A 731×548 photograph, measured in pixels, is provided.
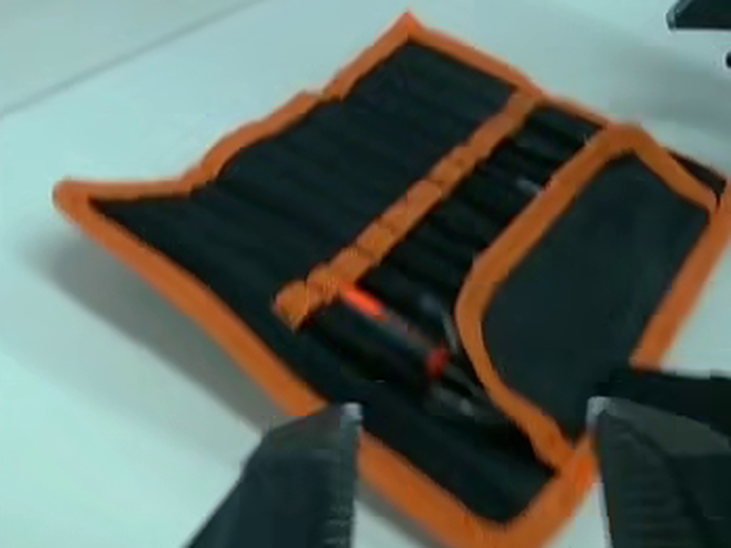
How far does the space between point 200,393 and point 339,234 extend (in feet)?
0.241

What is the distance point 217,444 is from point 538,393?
0.090m

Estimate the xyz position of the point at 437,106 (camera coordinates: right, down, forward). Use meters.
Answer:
(0.030, -0.067, 0.341)

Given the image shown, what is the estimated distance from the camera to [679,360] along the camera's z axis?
0.860 feet

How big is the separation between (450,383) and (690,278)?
0.109 m

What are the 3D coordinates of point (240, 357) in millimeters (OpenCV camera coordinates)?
(-34, 23, 225)

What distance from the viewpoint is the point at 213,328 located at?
23.0 centimetres

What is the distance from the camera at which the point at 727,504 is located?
0.223 feet

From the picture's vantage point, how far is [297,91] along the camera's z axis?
0.357 m

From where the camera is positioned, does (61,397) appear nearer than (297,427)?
No

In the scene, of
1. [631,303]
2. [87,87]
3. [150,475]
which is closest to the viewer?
[150,475]

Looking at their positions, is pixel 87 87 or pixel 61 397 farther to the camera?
pixel 87 87

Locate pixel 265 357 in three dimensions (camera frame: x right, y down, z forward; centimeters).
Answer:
(-2.7, 2.3, 22.7)

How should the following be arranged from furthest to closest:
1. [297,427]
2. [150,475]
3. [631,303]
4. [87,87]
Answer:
[87,87] → [631,303] → [150,475] → [297,427]

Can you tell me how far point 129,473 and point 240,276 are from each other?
0.066m

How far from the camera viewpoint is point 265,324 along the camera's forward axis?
0.767 ft

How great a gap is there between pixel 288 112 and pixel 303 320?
0.119m

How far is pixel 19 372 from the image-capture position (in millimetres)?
230

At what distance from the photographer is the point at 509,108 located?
0.342 metres

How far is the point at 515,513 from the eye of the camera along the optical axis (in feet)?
0.667

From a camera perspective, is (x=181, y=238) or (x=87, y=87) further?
(x=87, y=87)

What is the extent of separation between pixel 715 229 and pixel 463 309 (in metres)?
0.119

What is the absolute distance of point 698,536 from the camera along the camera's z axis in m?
0.066
